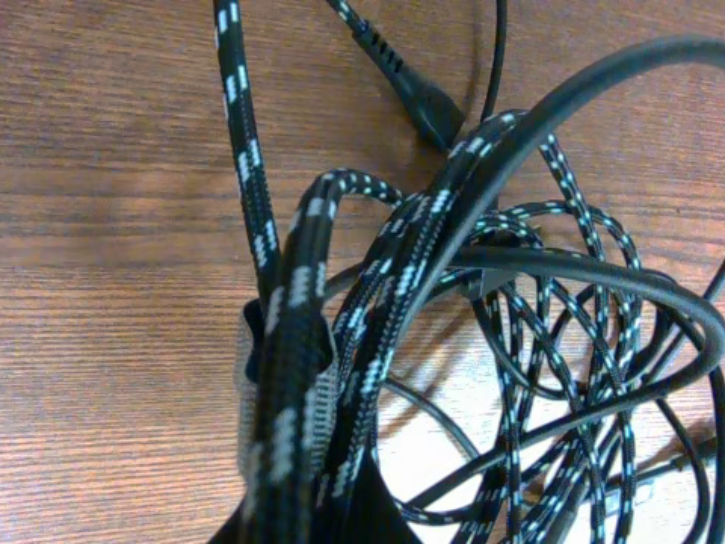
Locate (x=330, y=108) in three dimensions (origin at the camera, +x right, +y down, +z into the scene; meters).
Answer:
(-0.011, -0.055, 0.165)

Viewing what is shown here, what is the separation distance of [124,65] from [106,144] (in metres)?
0.024

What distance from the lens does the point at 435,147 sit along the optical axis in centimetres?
18.2

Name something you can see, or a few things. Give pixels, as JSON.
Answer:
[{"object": "speckled cord", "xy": [284, 408]}]

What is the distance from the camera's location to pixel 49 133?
134mm

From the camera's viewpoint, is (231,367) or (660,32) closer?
(231,367)

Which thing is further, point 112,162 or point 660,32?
point 660,32

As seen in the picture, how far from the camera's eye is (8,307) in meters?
0.135

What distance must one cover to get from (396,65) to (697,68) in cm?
14.8

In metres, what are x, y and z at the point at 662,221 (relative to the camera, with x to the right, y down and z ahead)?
(0.135, -0.023, 0.229)

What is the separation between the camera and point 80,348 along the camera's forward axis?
14.4 cm

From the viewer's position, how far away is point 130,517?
0.511ft

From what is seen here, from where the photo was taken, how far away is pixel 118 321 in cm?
14.7

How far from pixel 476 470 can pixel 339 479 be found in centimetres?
13.5

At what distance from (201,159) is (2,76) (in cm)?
5.7

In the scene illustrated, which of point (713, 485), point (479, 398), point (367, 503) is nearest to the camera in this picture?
point (367, 503)

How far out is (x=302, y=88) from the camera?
0.161 m

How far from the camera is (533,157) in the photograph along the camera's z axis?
0.652ft
